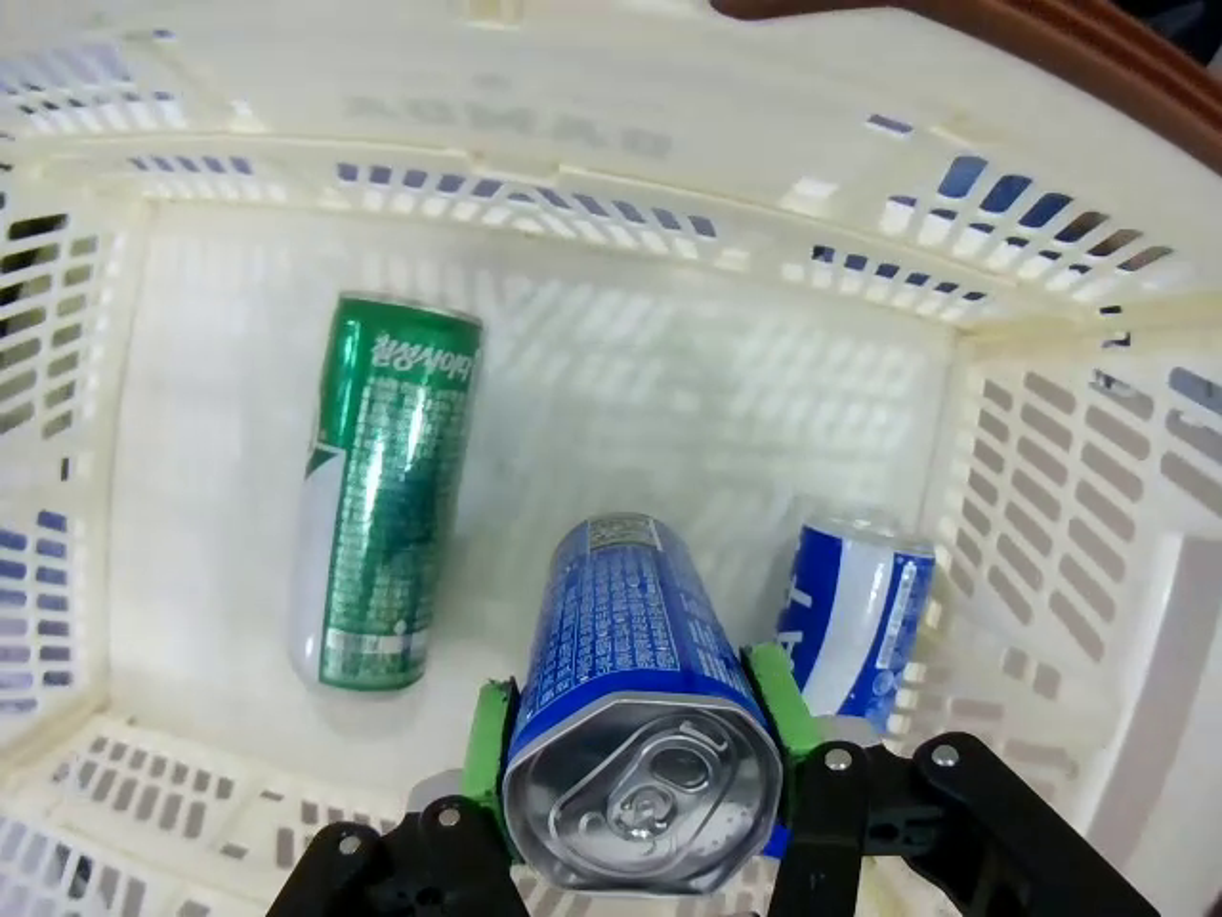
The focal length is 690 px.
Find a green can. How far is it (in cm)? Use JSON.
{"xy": [384, 467], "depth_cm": 20.9}
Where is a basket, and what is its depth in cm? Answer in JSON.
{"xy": [846, 256], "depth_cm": 20.1}
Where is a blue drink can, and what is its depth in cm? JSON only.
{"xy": [642, 768], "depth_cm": 10.0}
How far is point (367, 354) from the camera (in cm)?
20.3
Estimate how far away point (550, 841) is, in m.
0.10
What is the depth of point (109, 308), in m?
0.23
